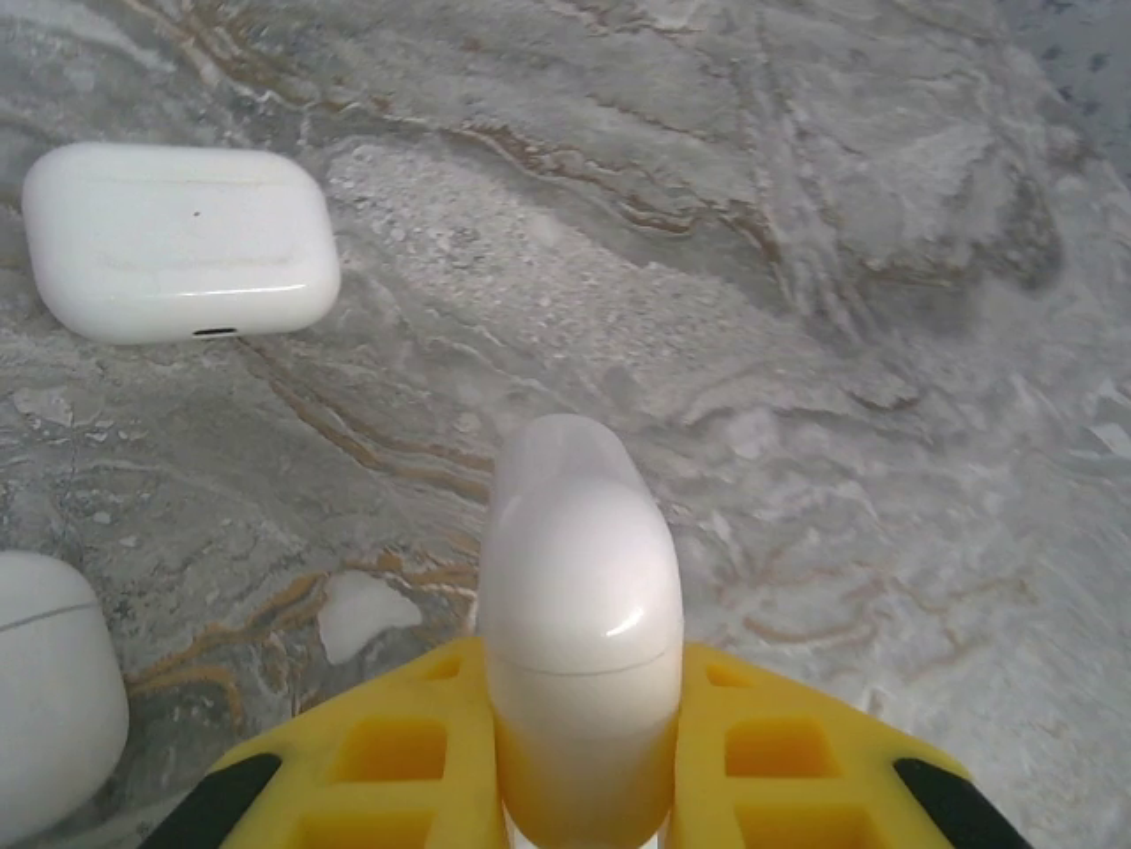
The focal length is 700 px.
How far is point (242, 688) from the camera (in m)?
0.135
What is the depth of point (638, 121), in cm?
26.0
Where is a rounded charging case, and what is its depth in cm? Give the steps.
Position in the image: (582, 558)
Opposite edges: (478, 631), (683, 631)
Apparent size = 683 − 478 = 205 px
True size ≈ 2.1 cm
Depth = focal length × true size ÷ apparent size = 700 × 2.1 ÷ 205 = 7.2 cm
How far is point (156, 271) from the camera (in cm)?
13.9
